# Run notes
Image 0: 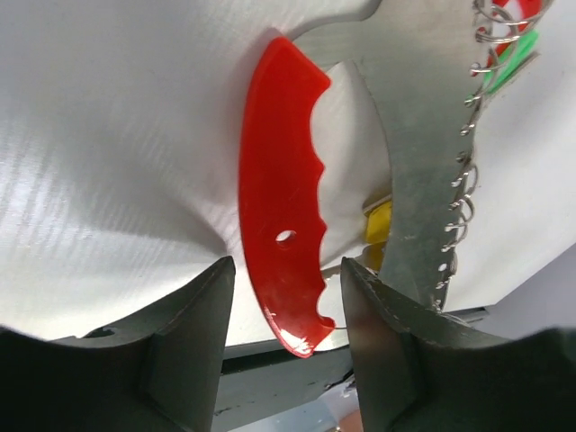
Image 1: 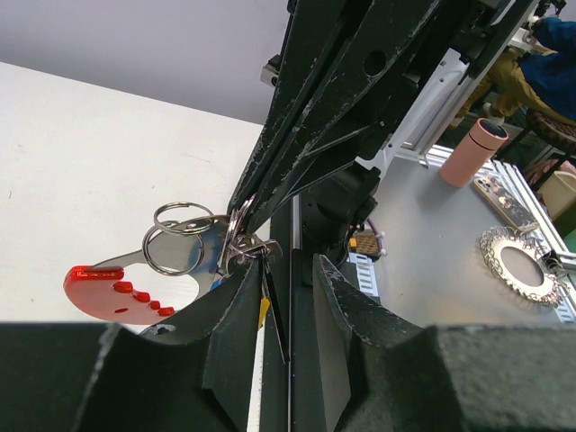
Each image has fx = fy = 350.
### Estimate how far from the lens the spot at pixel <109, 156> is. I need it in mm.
537

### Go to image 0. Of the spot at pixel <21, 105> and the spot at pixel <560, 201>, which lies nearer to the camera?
spot at pixel <21, 105>

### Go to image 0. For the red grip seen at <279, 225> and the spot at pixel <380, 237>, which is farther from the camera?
spot at pixel <380, 237>

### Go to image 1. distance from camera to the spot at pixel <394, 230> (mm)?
610

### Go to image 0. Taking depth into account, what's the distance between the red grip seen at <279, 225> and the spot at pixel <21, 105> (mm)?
74

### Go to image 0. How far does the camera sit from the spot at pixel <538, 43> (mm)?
142

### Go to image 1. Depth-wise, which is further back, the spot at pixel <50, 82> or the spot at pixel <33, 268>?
spot at pixel <50, 82>

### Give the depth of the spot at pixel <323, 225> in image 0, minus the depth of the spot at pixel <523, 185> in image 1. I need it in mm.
-719

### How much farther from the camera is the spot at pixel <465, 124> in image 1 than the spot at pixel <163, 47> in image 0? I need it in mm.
2417

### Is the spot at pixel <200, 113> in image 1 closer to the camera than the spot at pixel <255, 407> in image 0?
No.

